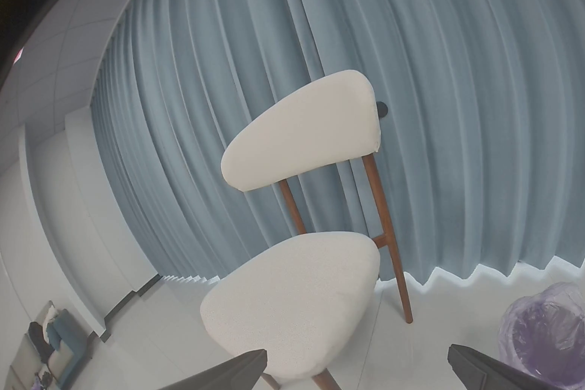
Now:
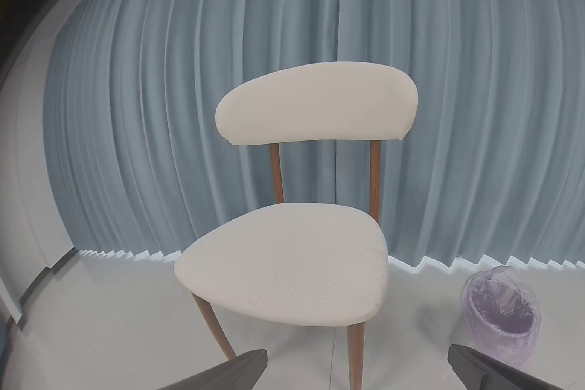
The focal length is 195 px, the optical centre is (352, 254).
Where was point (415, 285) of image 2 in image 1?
[464, 301]
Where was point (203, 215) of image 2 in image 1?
[255, 244]
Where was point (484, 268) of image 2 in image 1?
[554, 274]
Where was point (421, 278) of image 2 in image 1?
[473, 291]
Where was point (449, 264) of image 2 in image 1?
[507, 272]
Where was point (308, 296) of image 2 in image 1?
[264, 344]
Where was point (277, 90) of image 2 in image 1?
[260, 133]
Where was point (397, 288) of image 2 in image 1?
[443, 305]
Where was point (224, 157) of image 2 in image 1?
[260, 192]
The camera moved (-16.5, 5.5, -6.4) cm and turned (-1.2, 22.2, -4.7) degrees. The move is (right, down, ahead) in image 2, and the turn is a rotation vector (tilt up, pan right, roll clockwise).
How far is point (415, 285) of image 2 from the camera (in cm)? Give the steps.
Match in image 1: (464, 301)
Lens distortion: too large to triangulate
Estimated depth ≈ 89.7 cm
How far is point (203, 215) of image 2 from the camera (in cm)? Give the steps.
Match in image 1: (255, 244)
Lens distortion: too large to triangulate
Estimated depth ≈ 87.0 cm
